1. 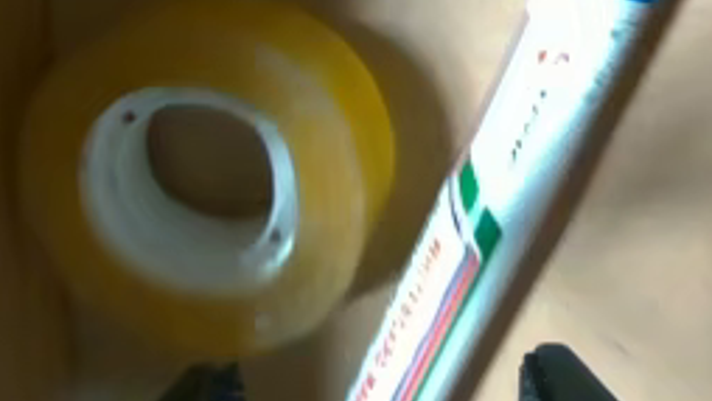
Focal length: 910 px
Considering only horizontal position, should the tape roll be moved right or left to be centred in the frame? right
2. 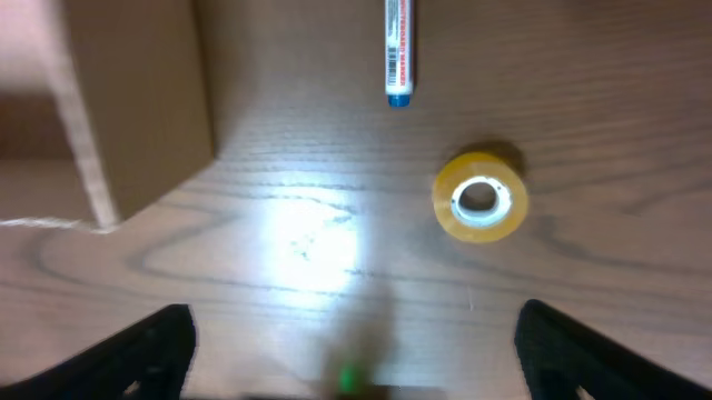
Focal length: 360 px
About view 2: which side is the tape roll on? right
